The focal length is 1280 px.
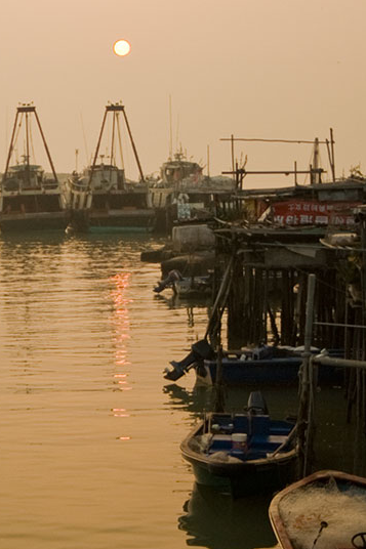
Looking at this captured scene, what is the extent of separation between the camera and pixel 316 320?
33120mm

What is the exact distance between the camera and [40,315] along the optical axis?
157 feet

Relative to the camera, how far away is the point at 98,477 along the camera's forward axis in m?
20.8

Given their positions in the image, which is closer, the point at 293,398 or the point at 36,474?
the point at 36,474

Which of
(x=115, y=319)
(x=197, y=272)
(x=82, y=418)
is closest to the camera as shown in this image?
(x=82, y=418)

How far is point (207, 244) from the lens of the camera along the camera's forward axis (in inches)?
2850

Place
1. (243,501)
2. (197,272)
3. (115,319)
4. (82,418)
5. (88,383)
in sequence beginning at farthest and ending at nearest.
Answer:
(197,272), (115,319), (88,383), (82,418), (243,501)

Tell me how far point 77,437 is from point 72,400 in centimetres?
431

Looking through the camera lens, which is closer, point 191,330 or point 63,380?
point 63,380

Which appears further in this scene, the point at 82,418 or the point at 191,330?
the point at 191,330

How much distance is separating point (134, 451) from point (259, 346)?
8.35 meters

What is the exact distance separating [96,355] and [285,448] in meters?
16.5

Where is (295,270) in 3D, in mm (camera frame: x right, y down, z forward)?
(2951, -80, 33863)

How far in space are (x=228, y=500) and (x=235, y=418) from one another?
266 centimetres

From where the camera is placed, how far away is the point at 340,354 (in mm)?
29319

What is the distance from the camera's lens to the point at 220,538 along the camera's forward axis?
1763 centimetres

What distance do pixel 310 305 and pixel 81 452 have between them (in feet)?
17.8

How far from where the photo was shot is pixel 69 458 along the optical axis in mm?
22154

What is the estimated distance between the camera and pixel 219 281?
4279cm

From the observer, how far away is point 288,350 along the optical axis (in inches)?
1150

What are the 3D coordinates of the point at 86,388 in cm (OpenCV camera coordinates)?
(-228, 270, 3010)

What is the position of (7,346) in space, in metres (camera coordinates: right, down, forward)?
(-5.28, 2.17, 38.29)

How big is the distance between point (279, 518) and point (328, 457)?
7.04 m
